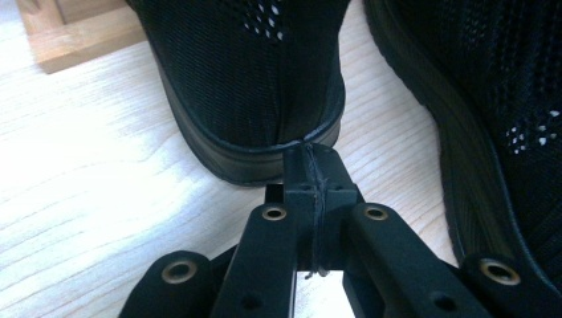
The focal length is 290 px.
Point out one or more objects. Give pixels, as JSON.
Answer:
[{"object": "black mesh slip-on shoe", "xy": [245, 80]}]

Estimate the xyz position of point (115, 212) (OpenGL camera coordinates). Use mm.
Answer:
(-84, -27, -145)

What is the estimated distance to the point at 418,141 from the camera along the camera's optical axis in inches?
6.70

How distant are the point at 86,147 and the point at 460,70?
0.20m

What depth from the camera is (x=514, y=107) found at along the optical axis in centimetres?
11.6

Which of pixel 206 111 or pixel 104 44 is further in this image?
pixel 104 44

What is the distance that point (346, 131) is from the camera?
0.17m

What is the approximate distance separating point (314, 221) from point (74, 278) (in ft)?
0.41

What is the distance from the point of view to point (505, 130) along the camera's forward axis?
0.12 meters

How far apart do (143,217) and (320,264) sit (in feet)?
0.33

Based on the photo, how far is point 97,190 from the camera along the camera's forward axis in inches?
5.84

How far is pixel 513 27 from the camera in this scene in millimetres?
116

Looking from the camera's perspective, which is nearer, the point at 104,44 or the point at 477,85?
the point at 477,85

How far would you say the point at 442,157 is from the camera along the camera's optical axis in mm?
167

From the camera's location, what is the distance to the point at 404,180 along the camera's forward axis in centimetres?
16.1

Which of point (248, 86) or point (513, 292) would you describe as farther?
point (248, 86)

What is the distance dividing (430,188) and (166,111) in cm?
15.6

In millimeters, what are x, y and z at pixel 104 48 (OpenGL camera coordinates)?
(-106, 67, -171)
